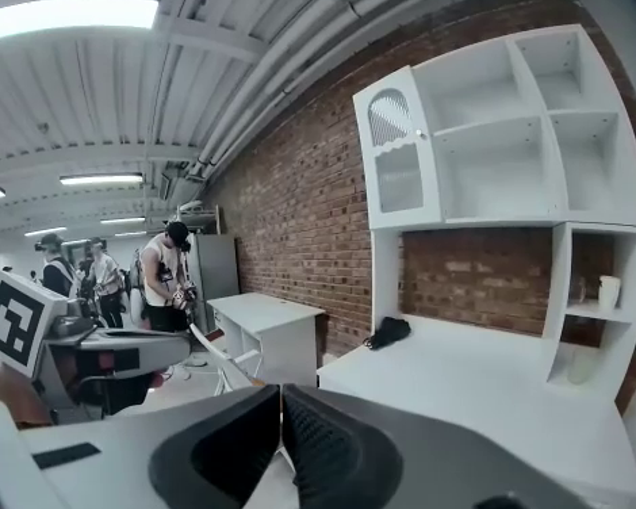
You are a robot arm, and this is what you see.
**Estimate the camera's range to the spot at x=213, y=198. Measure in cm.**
roughly 313.9 centimetres

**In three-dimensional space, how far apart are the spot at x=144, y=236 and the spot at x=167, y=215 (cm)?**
roughly 75.4 centimetres

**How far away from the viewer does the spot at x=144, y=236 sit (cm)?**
roughly 370.6 centimetres

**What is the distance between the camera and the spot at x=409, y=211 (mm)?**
roughly 769 millimetres

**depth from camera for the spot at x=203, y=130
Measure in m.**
roughly 2.262 metres

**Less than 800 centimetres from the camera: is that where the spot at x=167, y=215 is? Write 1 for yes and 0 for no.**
1

